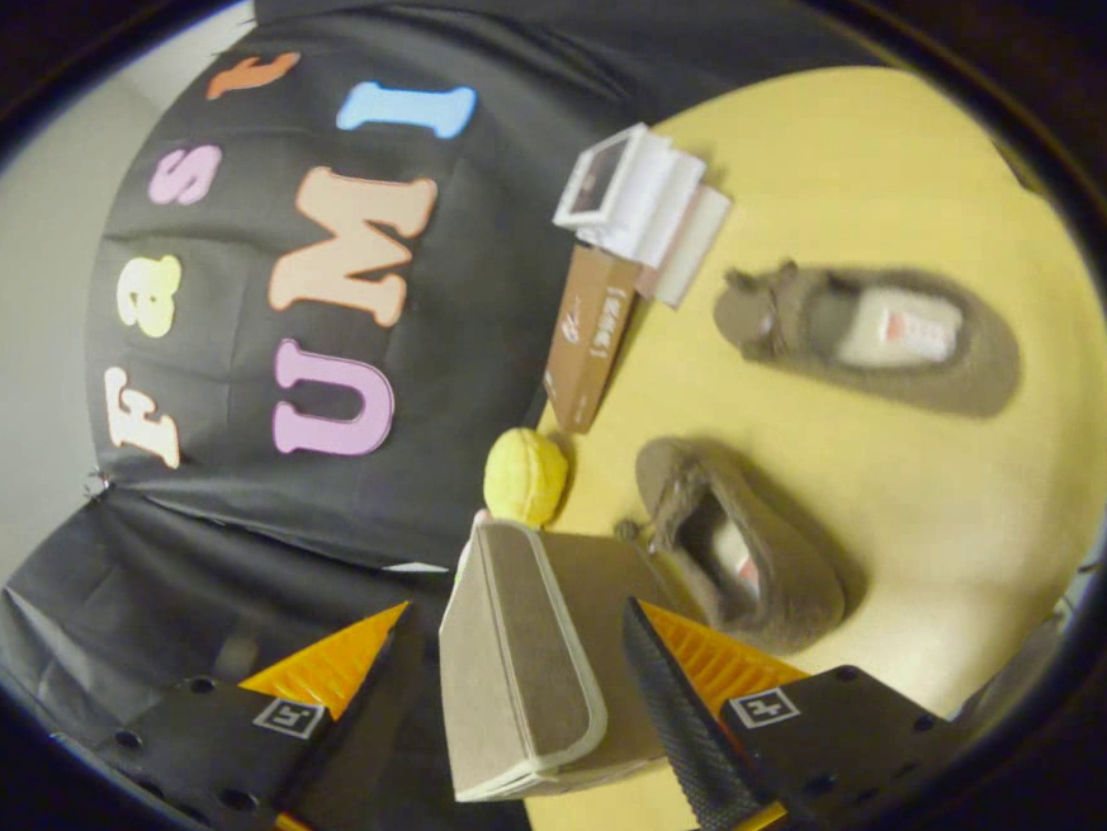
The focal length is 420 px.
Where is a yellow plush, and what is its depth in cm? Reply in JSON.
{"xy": [523, 487], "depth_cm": 60.2}
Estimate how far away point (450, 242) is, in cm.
80.9
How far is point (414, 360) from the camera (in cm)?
94.5
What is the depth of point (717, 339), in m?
0.376
